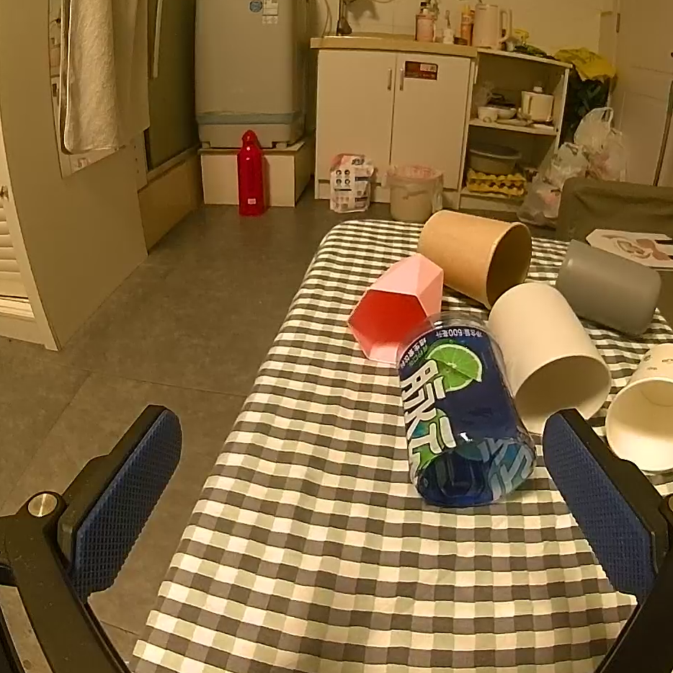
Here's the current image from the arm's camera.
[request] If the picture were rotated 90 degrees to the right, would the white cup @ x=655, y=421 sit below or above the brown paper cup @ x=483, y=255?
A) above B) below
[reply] B
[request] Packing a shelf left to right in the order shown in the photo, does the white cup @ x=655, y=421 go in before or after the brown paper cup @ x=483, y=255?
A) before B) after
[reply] B
